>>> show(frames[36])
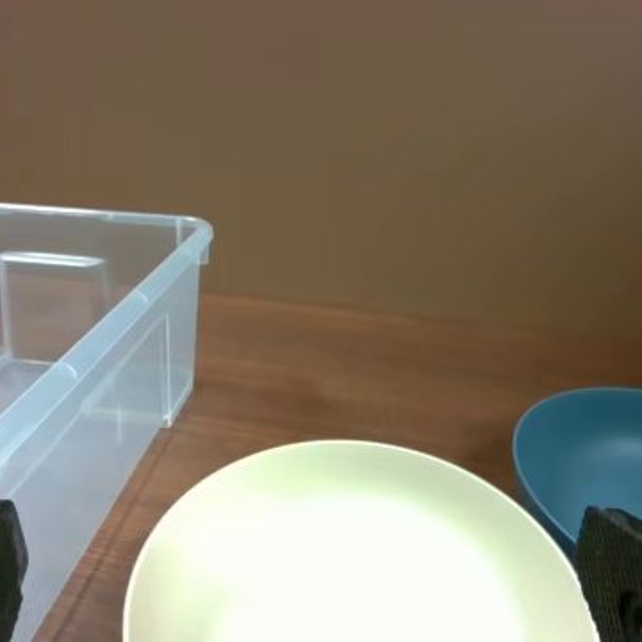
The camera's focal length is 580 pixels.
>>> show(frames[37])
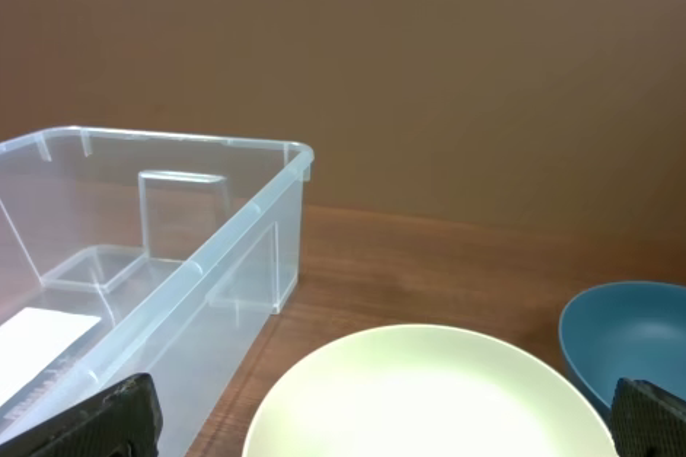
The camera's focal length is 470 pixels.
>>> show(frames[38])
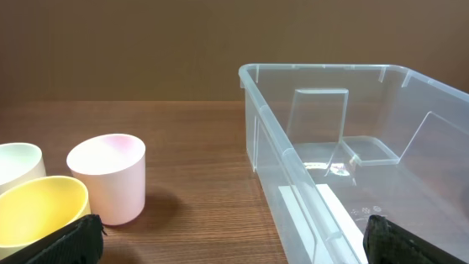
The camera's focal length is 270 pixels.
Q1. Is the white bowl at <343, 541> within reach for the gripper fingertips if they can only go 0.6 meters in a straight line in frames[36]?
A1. Yes.

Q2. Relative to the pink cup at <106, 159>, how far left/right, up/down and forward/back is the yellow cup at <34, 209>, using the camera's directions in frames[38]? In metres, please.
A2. Left 0.032 meters, down 0.039 meters and back 0.074 meters.

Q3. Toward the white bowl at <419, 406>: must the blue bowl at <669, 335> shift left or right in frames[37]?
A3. Left.

